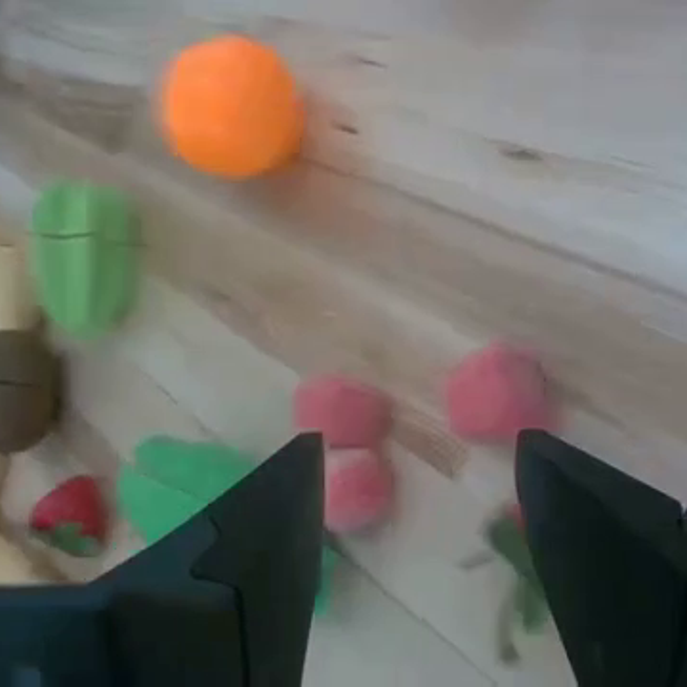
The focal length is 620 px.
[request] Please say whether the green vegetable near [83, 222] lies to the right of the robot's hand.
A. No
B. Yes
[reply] A
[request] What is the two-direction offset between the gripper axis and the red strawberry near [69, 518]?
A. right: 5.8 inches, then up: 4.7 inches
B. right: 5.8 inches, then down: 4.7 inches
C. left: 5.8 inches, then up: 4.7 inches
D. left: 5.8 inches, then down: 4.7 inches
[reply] D
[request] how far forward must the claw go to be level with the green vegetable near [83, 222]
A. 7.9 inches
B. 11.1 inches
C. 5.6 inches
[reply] A
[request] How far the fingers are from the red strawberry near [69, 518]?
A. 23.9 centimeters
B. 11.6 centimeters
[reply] A
